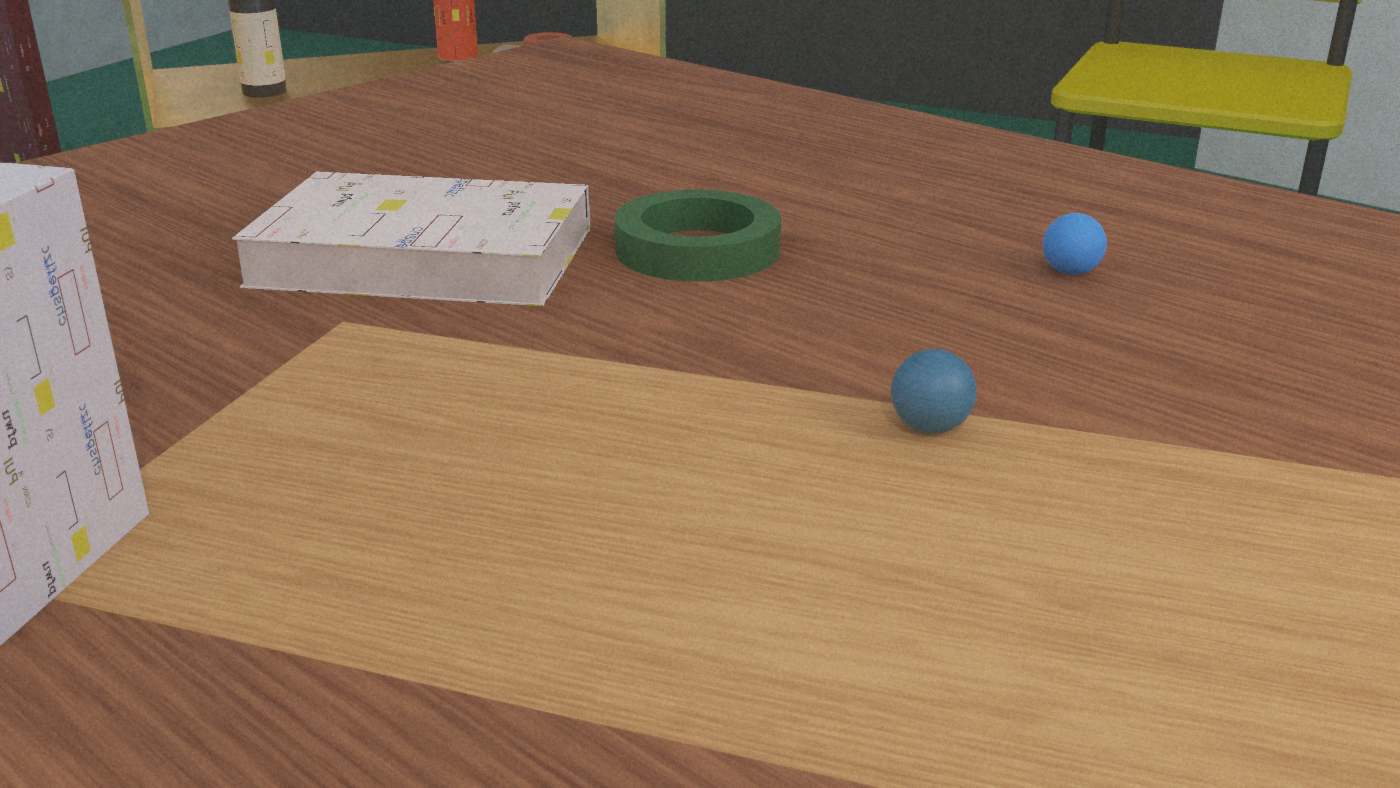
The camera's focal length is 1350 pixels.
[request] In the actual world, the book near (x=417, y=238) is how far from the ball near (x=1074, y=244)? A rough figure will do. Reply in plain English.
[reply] Between the book near (x=417, y=238) and the ball near (x=1074, y=244), the distance is 41 cm.
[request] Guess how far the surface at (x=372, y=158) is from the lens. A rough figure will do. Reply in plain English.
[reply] The estimated depth of the surface at (x=372, y=158) from the camera is 110 cm.
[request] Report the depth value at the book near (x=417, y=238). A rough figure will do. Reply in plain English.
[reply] The camera is separated from the book near (x=417, y=238) by 84 cm.
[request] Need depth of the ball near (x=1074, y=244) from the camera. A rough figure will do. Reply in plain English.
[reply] Looking through the camera, the ball near (x=1074, y=244) is about 85 cm away.
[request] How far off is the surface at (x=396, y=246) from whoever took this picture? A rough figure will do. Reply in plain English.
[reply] In camera coordinates, the surface at (x=396, y=246) has a depth of 83 cm.
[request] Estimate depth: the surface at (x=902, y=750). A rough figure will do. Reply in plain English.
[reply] As far as I can tell, the surface at (x=902, y=750) is 48 cm from the camera.
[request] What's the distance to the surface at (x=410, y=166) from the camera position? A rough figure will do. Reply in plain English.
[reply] The image puts the surface at (x=410, y=166) at a depth of 108 cm.
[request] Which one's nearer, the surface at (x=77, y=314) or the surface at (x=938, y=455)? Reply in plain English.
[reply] For the surface at (x=77, y=314) versus the surface at (x=938, y=455), closer to the camera is the surface at (x=77, y=314).
